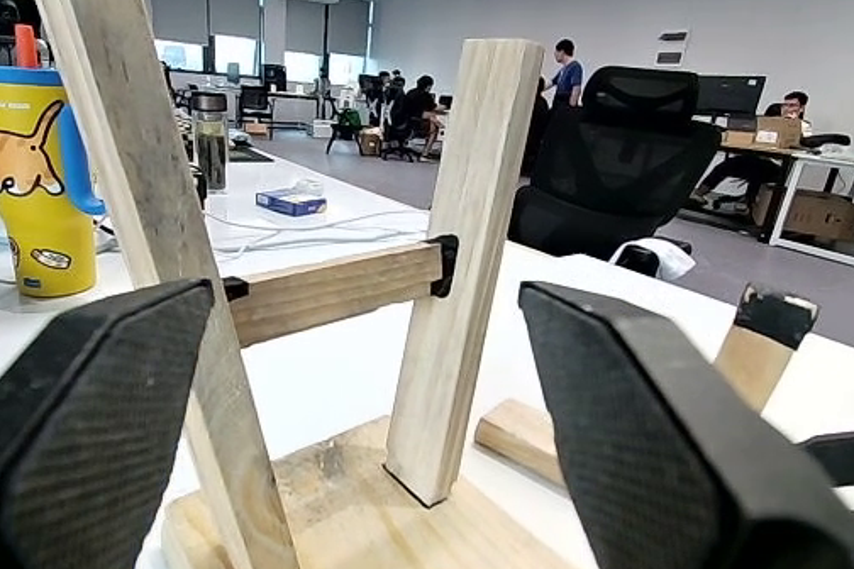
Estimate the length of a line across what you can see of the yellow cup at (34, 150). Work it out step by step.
Actual span ≈ 20.8 cm
Endpoints: (20, 68), (59, 295)
Apparent span = √((59 − 20)² + (295 − 68)²) = 230 px
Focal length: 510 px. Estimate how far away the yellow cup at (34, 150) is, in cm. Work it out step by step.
Depth = focal length × actual span / apparent span = 510 × 20.8 / 230 = 46.1 cm
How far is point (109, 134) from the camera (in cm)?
13.4
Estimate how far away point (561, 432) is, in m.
0.084
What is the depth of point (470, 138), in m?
0.233
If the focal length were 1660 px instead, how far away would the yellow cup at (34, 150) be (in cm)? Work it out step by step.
Depth = focal length × actual span / apparent span = 1660 × 20.8 / 230 = 150.1 cm
